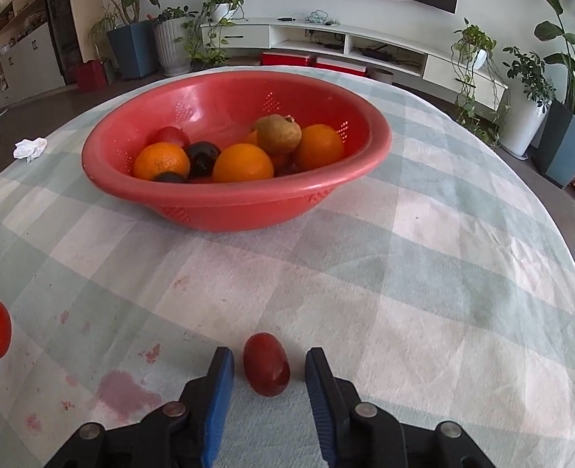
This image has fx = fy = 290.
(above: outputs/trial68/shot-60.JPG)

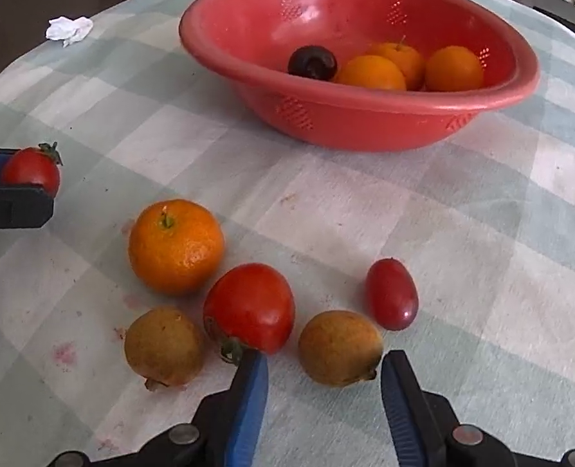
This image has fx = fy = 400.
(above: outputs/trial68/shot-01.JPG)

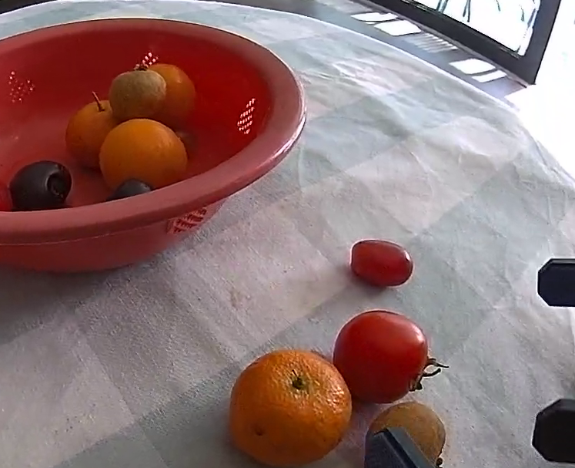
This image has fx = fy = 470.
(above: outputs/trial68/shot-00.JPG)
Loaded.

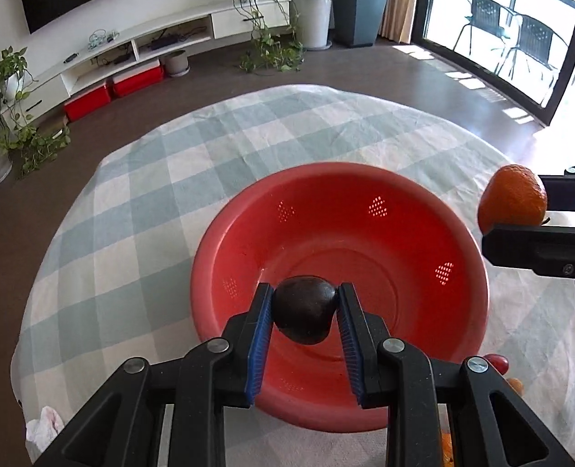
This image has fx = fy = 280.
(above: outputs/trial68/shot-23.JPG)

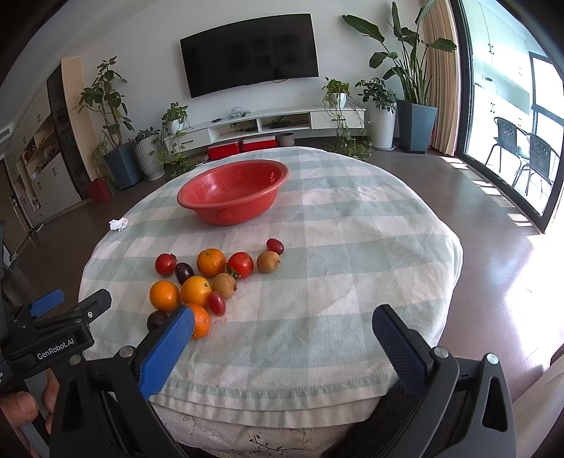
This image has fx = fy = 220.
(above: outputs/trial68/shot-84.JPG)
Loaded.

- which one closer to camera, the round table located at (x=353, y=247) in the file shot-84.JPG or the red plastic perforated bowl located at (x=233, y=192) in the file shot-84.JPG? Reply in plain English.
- The nearer to the camera, of the round table located at (x=353, y=247) in the file shot-84.JPG and the red plastic perforated bowl located at (x=233, y=192) in the file shot-84.JPG, is the round table.
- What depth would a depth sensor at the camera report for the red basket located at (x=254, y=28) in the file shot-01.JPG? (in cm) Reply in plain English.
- The red basket located at (x=254, y=28) in the file shot-01.JPG is at a depth of 23.7 cm.
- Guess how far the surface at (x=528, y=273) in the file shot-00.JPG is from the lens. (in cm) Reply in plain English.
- The camera's distance to the surface at (x=528, y=273) in the file shot-00.JPG comes out to 23.4 cm.
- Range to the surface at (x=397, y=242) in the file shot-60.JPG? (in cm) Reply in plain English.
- The camera sees the surface at (x=397, y=242) in the file shot-60.JPG at a depth of 17.5 cm.
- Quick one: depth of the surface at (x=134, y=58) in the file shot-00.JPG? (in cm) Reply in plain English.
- From the lens, the surface at (x=134, y=58) in the file shot-00.JPG is about 25.8 cm away.
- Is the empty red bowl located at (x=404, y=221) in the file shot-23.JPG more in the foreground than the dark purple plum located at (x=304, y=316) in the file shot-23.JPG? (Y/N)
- N
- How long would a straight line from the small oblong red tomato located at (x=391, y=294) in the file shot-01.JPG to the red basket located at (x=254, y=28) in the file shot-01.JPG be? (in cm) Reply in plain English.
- The small oblong red tomato located at (x=391, y=294) in the file shot-01.JPG and the red basket located at (x=254, y=28) in the file shot-01.JPG sit about 19.8 cm from each other.
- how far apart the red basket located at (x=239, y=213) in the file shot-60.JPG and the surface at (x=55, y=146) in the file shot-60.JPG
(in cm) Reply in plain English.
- A string stretched from the red basket located at (x=239, y=213) in the file shot-60.JPG to the surface at (x=55, y=146) in the file shot-60.JPG would measure 31.2 cm.
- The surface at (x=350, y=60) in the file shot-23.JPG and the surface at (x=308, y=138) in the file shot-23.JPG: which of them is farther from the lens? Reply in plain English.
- Of the surface at (x=350, y=60) in the file shot-23.JPG and the surface at (x=308, y=138) in the file shot-23.JPG, the more distant from the viewpoint is the surface at (x=350, y=60) in the file shot-23.JPG.
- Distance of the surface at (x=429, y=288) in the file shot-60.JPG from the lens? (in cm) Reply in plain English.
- The range from the camera to the surface at (x=429, y=288) in the file shot-60.JPG is 15.2 cm.
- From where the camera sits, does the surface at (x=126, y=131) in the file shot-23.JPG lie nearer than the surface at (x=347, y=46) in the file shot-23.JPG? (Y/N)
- Y
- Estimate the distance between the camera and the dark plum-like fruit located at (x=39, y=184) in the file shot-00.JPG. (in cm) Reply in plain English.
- The z-distance from the camera to the dark plum-like fruit located at (x=39, y=184) in the file shot-00.JPG is 18.6 cm.
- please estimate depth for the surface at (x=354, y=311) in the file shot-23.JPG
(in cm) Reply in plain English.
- The surface at (x=354, y=311) in the file shot-23.JPG sits 9.9 cm from the camera.
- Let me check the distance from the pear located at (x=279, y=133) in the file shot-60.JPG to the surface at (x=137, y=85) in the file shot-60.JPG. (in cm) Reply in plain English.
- In the real scene, the pear located at (x=279, y=133) in the file shot-60.JPG and the surface at (x=137, y=85) in the file shot-60.JPG are separated by 239.2 cm, point to point.
